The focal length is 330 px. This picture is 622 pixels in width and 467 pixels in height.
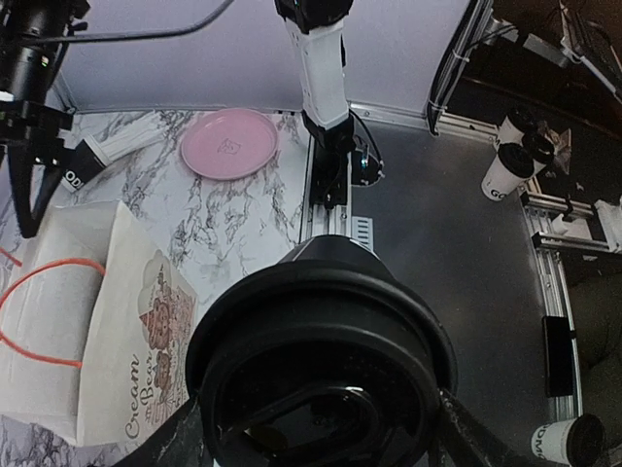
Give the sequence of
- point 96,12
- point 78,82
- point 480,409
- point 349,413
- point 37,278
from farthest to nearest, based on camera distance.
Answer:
point 78,82, point 96,12, point 480,409, point 37,278, point 349,413

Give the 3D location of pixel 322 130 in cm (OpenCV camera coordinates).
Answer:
(0.8, -17.0, 49.4)

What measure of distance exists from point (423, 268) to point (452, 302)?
8.0 centimetres

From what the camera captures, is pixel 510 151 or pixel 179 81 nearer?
pixel 510 151

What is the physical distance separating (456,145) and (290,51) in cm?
44.3

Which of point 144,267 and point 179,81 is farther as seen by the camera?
point 179,81

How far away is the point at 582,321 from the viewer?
54.8 centimetres

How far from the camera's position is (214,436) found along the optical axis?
0.078 metres

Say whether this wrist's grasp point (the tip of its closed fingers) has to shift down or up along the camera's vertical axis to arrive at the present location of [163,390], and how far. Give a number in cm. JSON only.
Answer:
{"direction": "down", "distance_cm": 11.9}

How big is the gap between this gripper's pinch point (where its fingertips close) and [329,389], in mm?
24

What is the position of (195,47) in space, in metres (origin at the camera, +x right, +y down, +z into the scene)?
(-0.276, -0.440, 0.626)

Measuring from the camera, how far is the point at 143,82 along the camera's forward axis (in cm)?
70.3

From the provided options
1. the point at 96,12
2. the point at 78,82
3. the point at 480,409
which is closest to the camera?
the point at 480,409

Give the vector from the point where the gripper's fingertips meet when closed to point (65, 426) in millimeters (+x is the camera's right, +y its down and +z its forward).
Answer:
(-215, 105, 98)

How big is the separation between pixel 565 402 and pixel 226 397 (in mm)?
673

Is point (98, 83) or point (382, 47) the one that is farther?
point (98, 83)

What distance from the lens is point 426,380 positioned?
7.4 centimetres

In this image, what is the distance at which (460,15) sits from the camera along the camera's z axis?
1.682 feet

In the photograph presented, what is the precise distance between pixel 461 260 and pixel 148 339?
525 millimetres

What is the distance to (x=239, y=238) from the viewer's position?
0.549m

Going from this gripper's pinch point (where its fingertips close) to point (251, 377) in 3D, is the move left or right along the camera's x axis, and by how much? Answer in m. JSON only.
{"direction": "left", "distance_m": 0.018}

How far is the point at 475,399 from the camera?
453mm

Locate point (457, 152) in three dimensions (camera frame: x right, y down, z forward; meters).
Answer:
(0.330, -0.206, 0.706)

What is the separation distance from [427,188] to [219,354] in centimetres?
63.2

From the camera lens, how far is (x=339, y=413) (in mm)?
81

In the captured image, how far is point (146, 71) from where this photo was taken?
674 mm
